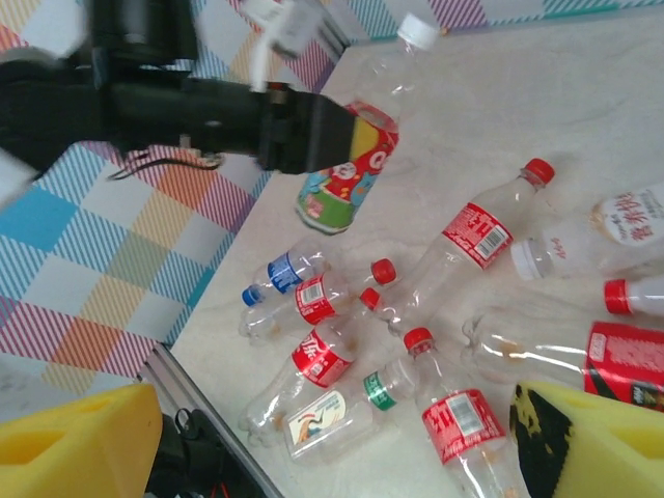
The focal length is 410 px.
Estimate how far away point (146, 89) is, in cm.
28.1
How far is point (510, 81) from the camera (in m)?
0.54
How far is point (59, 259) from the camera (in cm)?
65.2
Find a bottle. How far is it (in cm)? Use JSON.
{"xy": [333, 194], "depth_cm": 38.0}
